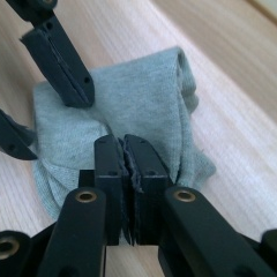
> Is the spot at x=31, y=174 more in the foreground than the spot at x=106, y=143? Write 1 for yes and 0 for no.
0
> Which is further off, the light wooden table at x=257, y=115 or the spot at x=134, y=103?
light wooden table at x=257, y=115
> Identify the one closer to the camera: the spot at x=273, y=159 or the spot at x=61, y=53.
spot at x=61, y=53
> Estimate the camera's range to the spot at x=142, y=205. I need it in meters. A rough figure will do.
0.07
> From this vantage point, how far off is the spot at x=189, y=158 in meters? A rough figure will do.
0.10
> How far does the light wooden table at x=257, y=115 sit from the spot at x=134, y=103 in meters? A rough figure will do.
0.07
